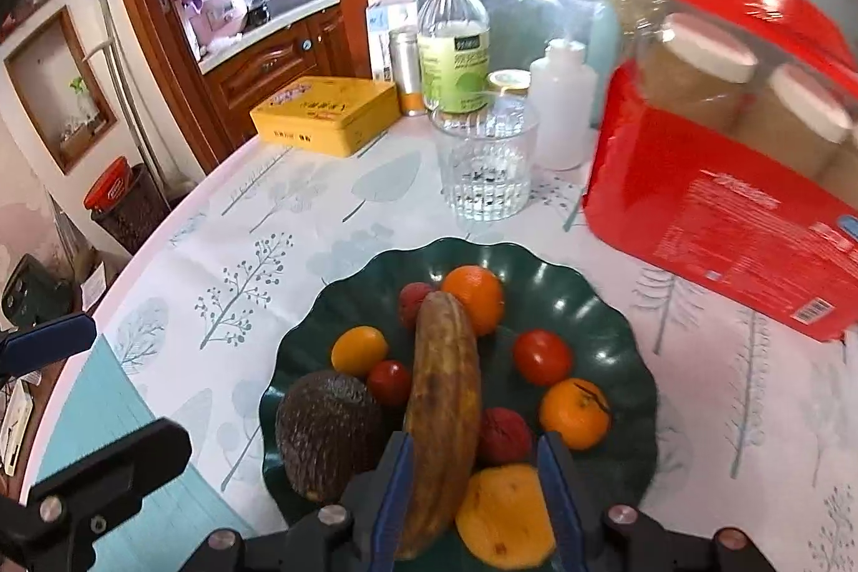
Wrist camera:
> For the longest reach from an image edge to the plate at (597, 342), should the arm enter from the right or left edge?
left
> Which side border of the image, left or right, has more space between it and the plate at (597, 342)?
left
